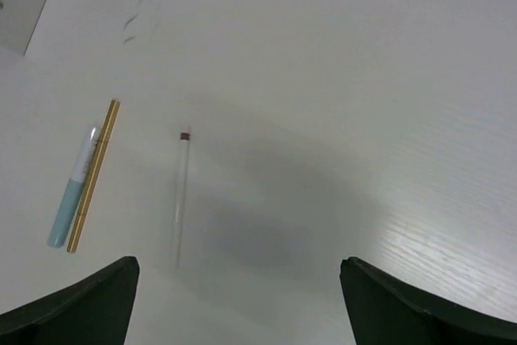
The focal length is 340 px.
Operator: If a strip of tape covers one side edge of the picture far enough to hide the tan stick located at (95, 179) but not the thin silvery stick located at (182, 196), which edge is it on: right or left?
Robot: Left.
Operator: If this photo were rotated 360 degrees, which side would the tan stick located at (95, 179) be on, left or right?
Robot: Left.
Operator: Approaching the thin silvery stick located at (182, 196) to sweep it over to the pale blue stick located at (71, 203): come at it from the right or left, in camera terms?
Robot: Right.
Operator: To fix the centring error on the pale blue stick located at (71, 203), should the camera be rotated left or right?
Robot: Left.
